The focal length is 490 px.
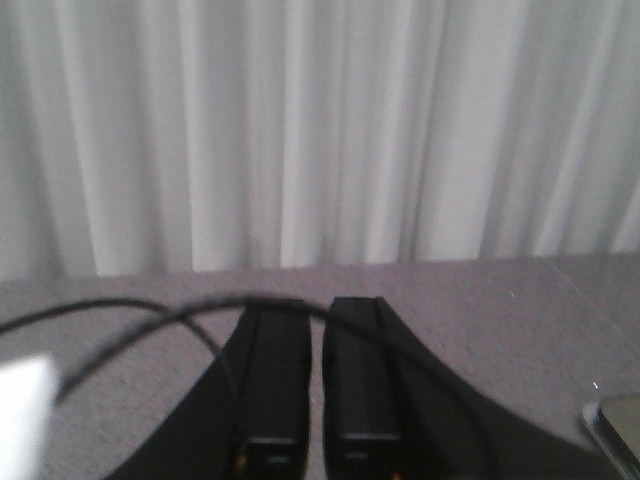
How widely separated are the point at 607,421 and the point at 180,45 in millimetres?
594

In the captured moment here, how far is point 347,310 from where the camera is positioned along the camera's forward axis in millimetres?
110

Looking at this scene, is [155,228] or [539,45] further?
[155,228]

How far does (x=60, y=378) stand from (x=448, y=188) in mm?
547

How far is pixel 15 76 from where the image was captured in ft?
1.950

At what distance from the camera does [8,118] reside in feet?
2.008

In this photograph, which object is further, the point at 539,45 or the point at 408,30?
the point at 539,45

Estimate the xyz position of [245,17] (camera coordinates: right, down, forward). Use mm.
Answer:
(-90, -238, 586)

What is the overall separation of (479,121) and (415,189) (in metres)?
0.133

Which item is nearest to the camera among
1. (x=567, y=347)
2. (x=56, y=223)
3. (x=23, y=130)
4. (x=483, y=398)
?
(x=483, y=398)

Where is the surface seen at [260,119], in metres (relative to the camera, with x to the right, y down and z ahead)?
(-0.081, -0.132, 0.660)

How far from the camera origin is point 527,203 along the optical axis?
759mm

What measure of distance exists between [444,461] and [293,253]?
26.38 inches

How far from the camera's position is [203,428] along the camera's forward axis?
0.065m

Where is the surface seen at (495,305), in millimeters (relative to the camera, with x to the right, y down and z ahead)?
(233, 117, 658)

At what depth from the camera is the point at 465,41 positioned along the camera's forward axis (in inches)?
24.82

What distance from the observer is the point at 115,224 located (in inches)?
26.66

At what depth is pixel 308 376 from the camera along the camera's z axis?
0.091 meters

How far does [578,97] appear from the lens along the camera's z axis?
670 mm

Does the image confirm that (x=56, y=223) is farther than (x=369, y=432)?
Yes

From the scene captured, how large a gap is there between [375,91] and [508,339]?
35.2cm

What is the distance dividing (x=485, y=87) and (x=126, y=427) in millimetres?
573

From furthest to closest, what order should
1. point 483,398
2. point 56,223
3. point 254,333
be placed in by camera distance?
point 56,223 > point 254,333 > point 483,398
